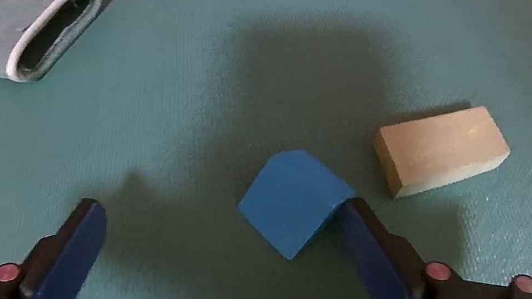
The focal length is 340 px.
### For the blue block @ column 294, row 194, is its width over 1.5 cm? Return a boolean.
True

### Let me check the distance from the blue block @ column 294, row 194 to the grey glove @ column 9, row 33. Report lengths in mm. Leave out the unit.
225

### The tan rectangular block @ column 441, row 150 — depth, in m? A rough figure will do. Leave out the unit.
0.11

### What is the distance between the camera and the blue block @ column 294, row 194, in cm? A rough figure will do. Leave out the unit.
11

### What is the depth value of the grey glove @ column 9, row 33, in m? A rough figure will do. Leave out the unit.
0.21

